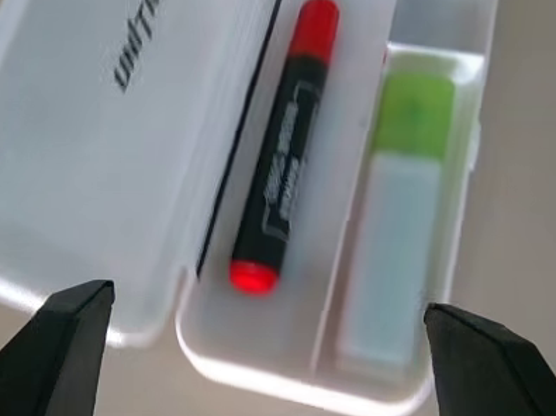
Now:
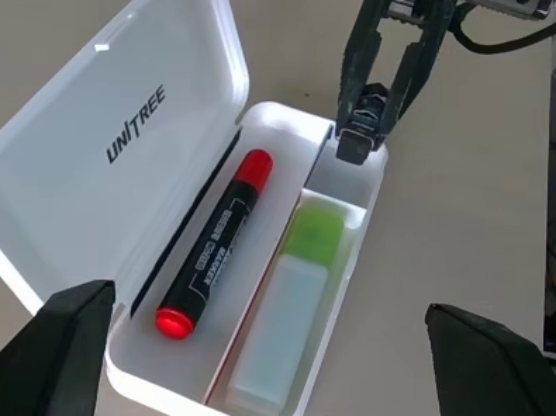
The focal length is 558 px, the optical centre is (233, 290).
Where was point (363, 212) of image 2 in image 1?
[479, 61]
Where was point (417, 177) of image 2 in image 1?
out of view
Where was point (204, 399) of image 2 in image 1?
[312, 366]
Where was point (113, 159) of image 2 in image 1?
[125, 83]
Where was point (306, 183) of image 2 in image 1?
[391, 31]
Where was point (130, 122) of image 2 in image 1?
[135, 19]
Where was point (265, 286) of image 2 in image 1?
[359, 197]
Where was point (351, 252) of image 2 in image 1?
[470, 125]
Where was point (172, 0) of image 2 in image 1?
out of view
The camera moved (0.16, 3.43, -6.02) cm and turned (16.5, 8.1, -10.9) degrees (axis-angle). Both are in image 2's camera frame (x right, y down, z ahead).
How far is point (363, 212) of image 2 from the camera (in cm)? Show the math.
In image 1: (479, 61)
Lens distortion: small
Without the rotation = (479, 61) rotated by (-16.5, -8.1, 10.9) degrees = (398, 276)
Shift in y = 276 - 212 = 64 px
Pixels from centre = 276 - 290 = -14 px
Depth = (focal length * move down - pixels from centre * move ahead) / shift = (558 * 3.43 - (-14) * (-6.02)) / 64 = (1913.94 - 84.28) / 64 = 1829.66 / 64 = 28.6 cm
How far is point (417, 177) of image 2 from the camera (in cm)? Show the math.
In image 1: out of view, so can't triangulate
Depth ~ 32.9 cm
